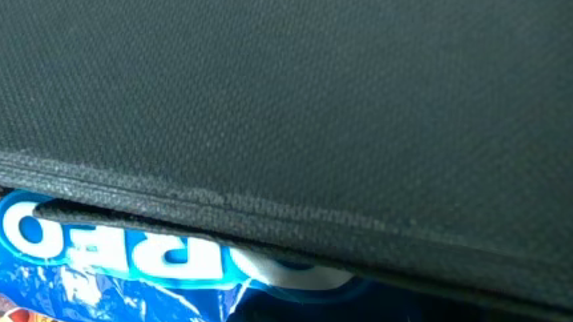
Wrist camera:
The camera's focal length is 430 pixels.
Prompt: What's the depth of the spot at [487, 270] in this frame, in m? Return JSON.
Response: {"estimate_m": 0.049}

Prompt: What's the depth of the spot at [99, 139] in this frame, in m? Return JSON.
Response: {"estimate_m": 0.061}

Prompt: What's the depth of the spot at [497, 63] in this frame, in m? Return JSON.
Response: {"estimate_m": 0.058}

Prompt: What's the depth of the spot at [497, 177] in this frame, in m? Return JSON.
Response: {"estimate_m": 0.052}

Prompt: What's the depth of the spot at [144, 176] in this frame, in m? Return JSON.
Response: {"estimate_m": 0.058}

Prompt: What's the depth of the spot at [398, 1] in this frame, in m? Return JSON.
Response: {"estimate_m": 0.063}

